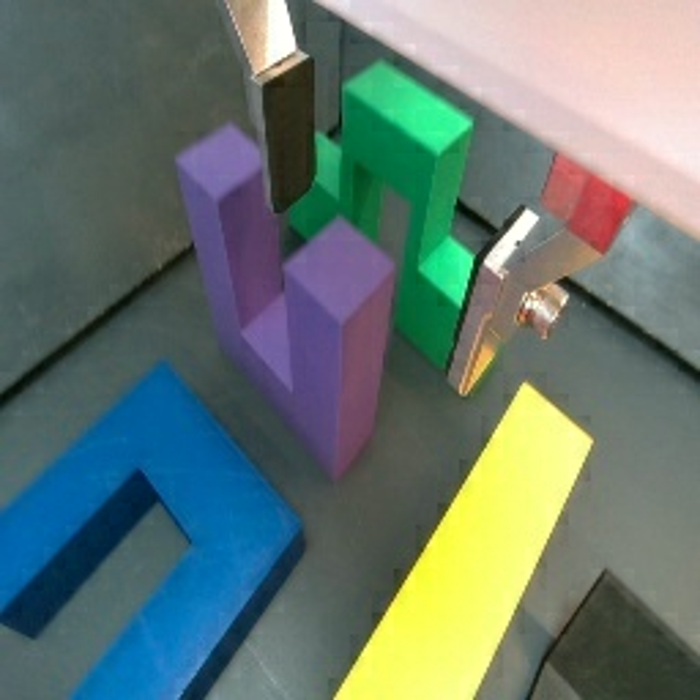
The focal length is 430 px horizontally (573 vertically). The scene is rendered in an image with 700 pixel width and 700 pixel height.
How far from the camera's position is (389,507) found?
0.222m

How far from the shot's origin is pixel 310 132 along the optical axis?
0.135 metres

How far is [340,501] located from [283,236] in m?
0.157

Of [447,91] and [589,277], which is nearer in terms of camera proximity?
[589,277]

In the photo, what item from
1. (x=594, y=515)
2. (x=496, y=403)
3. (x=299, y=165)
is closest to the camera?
(x=299, y=165)

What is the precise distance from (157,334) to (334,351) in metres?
0.155

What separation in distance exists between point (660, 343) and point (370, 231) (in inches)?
7.63

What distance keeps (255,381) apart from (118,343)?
9.0 cm

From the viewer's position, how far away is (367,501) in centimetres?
22.2

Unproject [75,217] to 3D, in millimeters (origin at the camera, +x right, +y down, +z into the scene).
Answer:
(-158, -60, 252)

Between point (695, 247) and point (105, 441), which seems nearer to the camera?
point (105, 441)

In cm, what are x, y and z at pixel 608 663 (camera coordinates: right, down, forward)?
(10.9, 9.5, 17.4)

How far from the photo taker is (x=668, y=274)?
268mm

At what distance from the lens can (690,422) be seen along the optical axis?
0.252m

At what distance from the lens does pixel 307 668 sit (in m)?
0.187

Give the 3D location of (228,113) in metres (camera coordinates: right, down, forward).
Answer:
(-0.082, -0.130, 0.308)

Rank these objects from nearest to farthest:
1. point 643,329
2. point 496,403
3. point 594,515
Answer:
point 594,515 < point 496,403 < point 643,329

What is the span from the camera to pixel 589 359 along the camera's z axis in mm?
270

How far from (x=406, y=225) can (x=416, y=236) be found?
0.099m

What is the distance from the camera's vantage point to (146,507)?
0.697 ft

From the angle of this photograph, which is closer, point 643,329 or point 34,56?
point 34,56

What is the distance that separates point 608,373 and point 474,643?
0.570ft

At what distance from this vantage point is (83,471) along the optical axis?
192 millimetres
